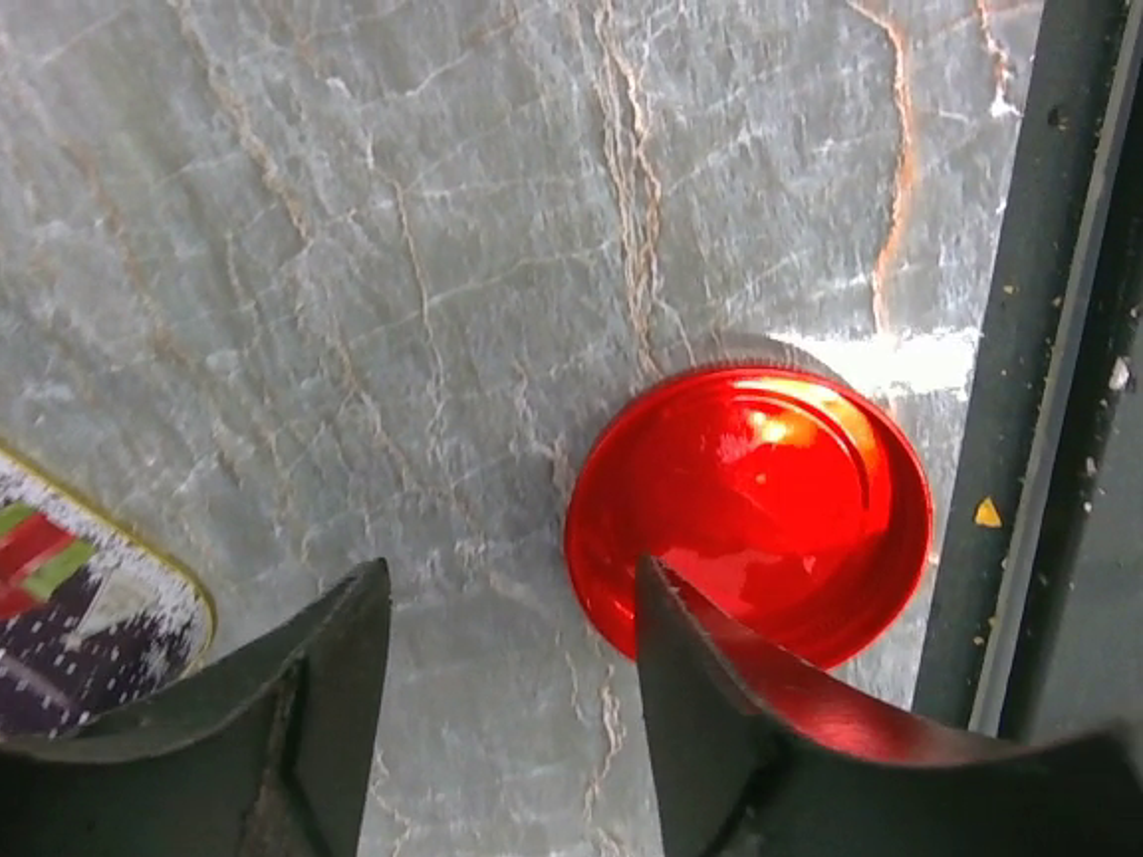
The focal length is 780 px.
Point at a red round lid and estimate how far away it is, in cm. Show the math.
Location: (766, 481)
Opposite edges: (570, 503), (928, 524)
Span in the image = sqrt((928 - 570)^2 + (524 - 503)^2) = 359 px
Physical span ≈ 6.5 cm
Distance = focal length * physical span / span in the image = 780 * 6.5 / 359 = 14.1 cm
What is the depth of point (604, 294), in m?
0.14
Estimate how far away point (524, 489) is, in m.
0.15
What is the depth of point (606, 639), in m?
0.16
